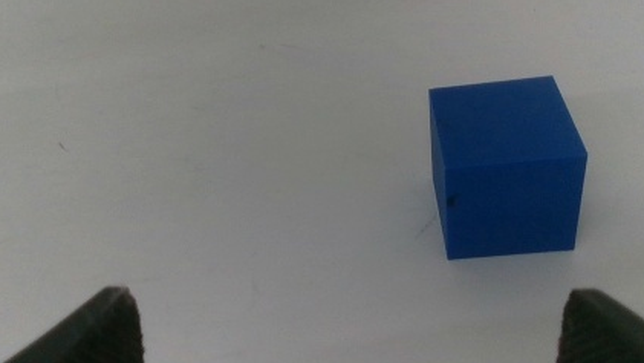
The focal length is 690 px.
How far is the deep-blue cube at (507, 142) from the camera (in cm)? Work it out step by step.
Actual size: about 7.0 cm
Endpoints: (503, 81), (517, 254)
Size in pixels = sqrt((517 - 503)^2 + (254 - 81)^2) = 174 px
Distance from the camera = focal length * actual size / size in pixels = 690 * 7.0 / 174 = 27.8 cm
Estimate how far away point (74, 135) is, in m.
0.39
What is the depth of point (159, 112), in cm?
39.3
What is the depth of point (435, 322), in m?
0.26
